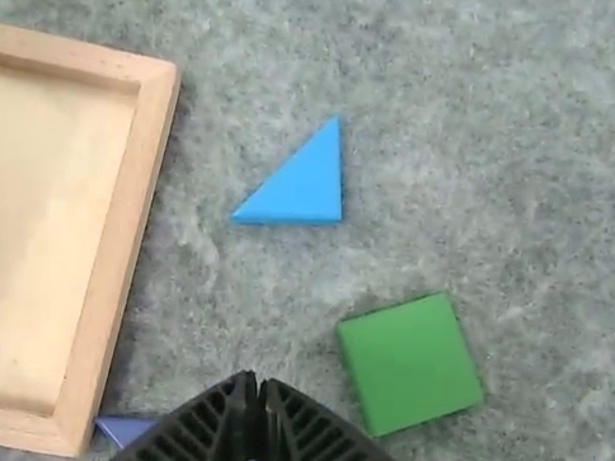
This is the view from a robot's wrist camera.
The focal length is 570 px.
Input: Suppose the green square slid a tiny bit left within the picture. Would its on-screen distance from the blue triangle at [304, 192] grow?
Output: no
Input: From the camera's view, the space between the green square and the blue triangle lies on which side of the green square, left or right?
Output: left
